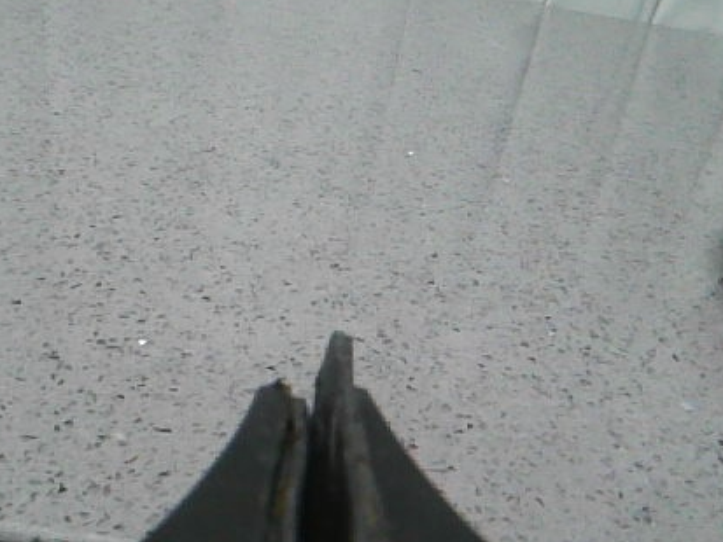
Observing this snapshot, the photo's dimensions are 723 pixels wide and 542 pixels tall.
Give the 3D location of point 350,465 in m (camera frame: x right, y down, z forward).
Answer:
(-0.001, 0.022, 0.096)

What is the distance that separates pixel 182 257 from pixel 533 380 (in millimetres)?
117

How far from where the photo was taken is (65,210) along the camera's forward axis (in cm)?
29.1

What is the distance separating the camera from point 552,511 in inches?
8.26

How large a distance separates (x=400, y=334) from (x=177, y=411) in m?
0.077

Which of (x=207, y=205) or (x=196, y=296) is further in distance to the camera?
(x=207, y=205)

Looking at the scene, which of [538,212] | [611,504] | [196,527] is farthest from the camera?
[538,212]

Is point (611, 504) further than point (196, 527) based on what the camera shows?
Yes

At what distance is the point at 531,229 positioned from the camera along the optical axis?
0.345m

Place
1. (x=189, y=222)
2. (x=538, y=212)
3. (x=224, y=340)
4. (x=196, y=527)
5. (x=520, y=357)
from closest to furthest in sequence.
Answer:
1. (x=196, y=527)
2. (x=224, y=340)
3. (x=520, y=357)
4. (x=189, y=222)
5. (x=538, y=212)

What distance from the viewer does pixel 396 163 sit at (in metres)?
0.380

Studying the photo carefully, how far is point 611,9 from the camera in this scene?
29.61 inches

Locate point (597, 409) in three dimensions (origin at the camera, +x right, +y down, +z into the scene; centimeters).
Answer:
(6.7, 3.9, 24.9)

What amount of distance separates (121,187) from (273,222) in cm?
5.8

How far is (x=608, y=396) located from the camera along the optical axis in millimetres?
256

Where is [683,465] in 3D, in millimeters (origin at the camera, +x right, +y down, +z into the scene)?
(85, 52, 234)

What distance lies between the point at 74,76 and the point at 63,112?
0.049 meters

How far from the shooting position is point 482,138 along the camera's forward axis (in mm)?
426

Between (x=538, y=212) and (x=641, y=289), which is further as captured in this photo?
(x=538, y=212)

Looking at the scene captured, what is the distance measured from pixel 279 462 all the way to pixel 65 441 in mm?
118

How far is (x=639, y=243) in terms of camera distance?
0.351m

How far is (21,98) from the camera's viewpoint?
0.368m

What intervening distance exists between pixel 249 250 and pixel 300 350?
0.057 meters
